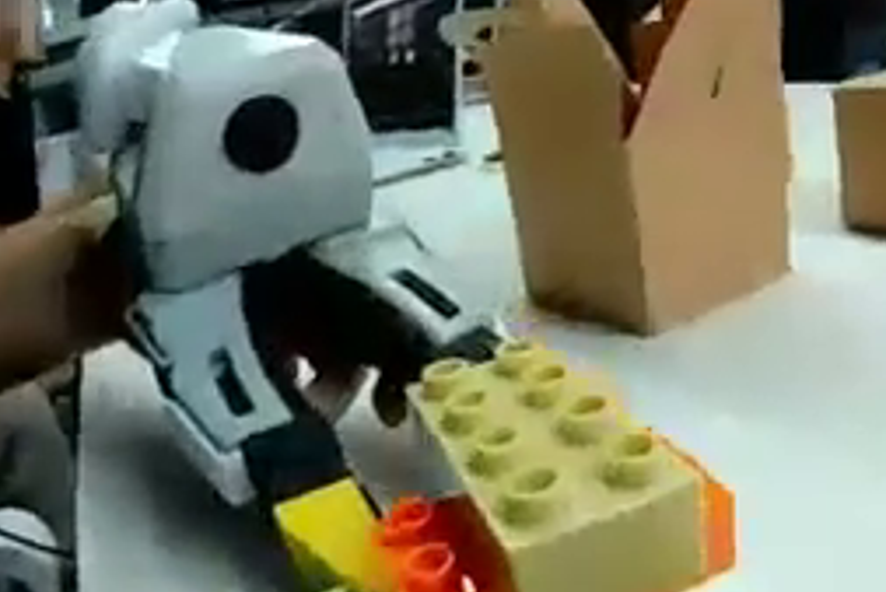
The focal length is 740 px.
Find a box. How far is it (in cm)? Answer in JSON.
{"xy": [646, 187], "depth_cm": 29.0}
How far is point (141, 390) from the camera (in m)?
0.329
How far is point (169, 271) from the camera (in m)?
0.195
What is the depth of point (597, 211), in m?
0.306
